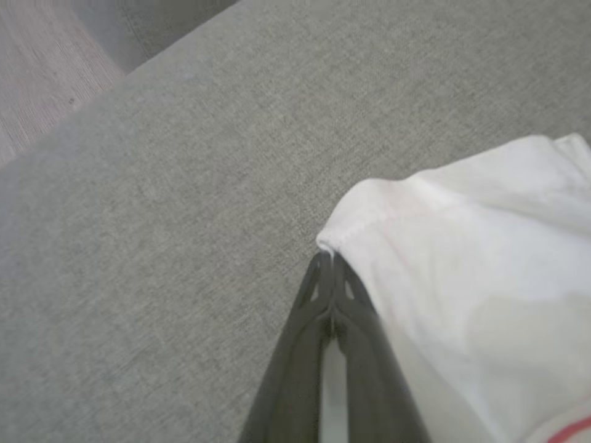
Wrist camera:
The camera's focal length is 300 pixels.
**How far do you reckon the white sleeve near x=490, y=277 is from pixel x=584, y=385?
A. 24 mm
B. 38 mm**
B

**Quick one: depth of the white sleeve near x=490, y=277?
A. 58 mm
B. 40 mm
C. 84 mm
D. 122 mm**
C

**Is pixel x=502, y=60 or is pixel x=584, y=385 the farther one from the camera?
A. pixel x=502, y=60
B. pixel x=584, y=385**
A

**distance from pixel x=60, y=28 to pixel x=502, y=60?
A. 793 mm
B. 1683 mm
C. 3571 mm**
A

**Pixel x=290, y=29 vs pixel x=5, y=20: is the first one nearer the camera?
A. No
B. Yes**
B

